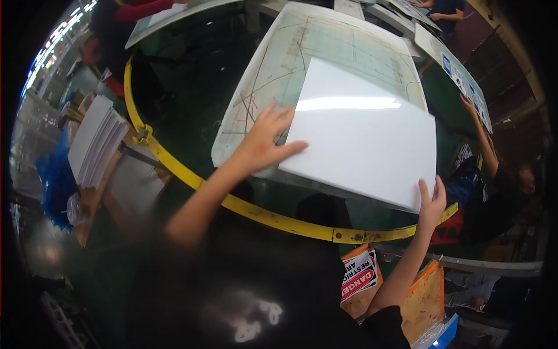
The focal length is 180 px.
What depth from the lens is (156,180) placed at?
97.7cm

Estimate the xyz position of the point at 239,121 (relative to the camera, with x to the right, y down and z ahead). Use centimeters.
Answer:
(-9.4, -12.3, 37.1)

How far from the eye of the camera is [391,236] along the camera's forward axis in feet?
1.57

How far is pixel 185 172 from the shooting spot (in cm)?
47.9

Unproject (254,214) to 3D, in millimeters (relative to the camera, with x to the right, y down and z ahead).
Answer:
(-78, 101, 475)

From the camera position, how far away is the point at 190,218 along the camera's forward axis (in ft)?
0.83

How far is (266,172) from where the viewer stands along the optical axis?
35.2cm

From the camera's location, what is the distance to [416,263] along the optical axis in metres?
0.26

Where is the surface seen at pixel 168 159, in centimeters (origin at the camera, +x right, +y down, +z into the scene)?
(-36.8, -6.0, 49.1)

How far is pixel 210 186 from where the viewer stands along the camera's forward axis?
260 mm

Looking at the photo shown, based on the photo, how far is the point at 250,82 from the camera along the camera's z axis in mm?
395

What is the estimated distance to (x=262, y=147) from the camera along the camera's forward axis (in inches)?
10.13
